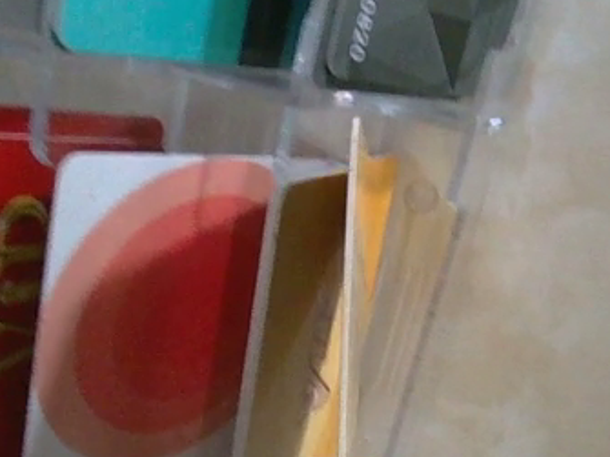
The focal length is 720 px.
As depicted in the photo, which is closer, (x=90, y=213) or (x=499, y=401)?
(x=90, y=213)

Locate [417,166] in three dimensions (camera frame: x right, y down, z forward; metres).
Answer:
(0.024, -0.013, 0.150)

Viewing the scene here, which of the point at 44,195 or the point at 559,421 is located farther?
the point at 559,421

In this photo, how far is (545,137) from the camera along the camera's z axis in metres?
0.142

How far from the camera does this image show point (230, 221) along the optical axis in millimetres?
110

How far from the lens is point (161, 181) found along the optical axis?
9.9 centimetres

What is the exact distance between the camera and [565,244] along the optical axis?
0.146 meters

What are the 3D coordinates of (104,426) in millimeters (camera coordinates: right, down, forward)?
(-30, 30, 108)

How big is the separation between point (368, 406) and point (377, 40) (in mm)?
91

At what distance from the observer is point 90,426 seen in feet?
0.349

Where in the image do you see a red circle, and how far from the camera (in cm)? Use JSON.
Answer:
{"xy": [137, 346], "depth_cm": 10.7}

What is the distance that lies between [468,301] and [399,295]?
0.59 inches

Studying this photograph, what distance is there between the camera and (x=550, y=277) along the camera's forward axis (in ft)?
0.487

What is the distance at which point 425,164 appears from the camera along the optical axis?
0.150m

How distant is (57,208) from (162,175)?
0.050ft

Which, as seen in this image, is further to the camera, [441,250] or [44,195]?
[441,250]

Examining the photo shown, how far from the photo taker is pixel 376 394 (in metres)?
0.164

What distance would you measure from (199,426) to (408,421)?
0.205ft

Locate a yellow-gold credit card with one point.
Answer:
(346, 292)
